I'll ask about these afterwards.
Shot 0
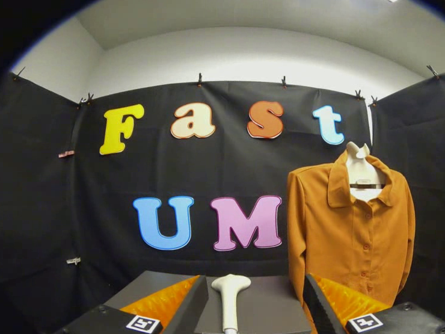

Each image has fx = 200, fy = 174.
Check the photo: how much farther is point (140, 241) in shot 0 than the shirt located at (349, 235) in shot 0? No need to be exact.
approx. 0.51 meters
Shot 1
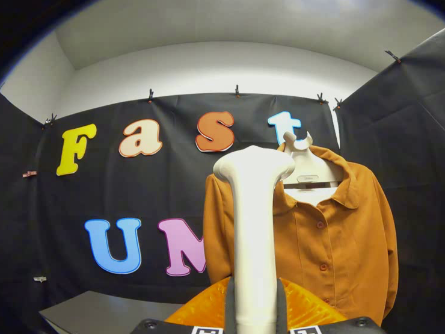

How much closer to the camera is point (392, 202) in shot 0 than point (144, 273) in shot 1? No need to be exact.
0.36 meters
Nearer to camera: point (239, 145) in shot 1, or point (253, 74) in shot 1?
point (239, 145) in shot 1
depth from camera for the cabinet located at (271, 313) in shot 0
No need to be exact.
approx. 0.35 meters
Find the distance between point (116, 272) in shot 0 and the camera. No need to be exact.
approx. 0.90 meters
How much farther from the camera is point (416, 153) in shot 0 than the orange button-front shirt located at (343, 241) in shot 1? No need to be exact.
0.36 meters
